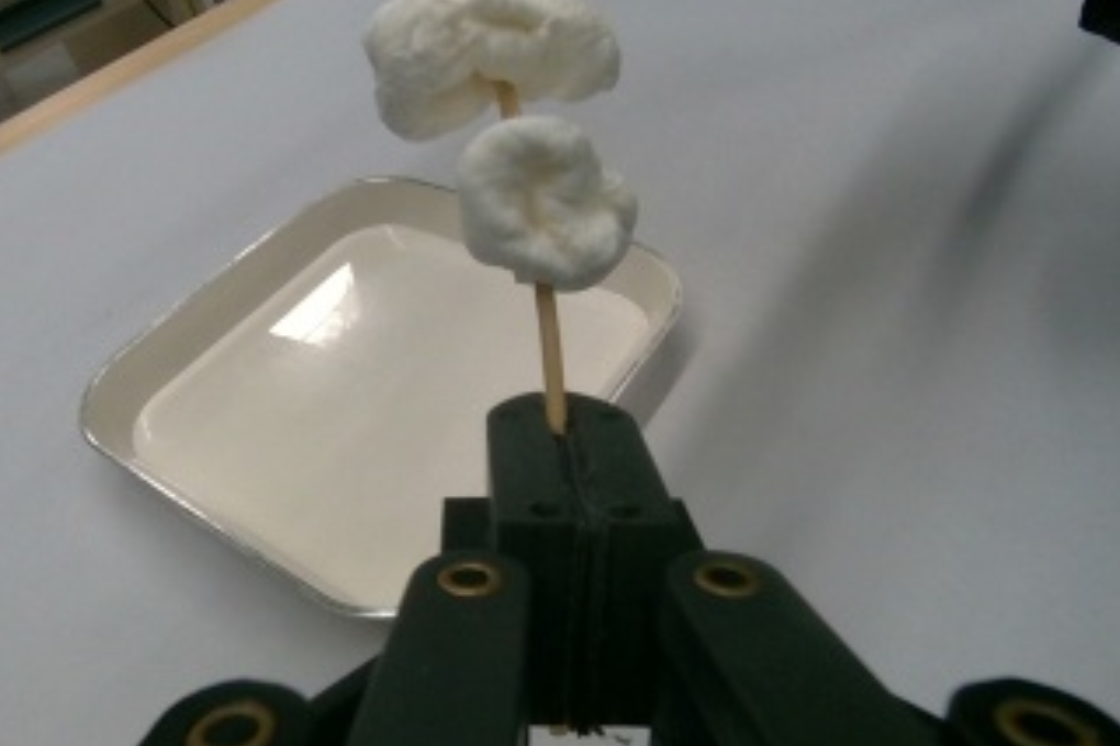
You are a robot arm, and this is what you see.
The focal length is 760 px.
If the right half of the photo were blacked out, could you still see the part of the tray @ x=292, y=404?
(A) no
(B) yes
(B)
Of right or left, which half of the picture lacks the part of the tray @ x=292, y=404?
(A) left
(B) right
(B)
